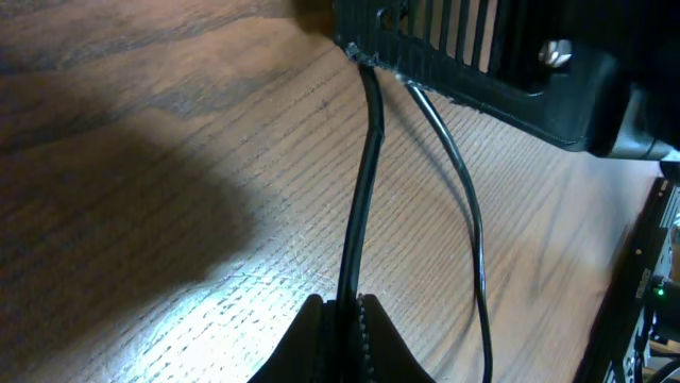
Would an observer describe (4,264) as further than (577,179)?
No

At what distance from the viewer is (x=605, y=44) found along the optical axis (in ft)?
0.271

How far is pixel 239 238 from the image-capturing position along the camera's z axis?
0.365 ft

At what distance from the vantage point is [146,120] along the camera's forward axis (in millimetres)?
92

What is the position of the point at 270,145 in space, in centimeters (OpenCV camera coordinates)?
(-2.4, -1.6, 11.5)

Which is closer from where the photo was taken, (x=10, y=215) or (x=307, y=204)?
(x=10, y=215)

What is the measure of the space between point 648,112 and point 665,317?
1.379 ft

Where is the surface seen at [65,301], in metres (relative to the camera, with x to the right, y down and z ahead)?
(-0.069, 0.027, 0.085)

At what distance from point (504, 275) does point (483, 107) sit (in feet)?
0.546

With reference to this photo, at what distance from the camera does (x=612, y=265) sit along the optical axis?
1.272 feet

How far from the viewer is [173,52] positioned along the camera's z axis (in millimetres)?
95

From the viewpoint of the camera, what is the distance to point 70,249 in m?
0.084

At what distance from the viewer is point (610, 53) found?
0.270ft

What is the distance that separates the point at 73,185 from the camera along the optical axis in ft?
0.274

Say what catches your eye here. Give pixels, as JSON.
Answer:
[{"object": "thinner strand", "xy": [475, 225]}]

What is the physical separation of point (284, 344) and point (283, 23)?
3.86 inches

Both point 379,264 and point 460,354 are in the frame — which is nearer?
point 379,264

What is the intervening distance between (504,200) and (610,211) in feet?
0.769
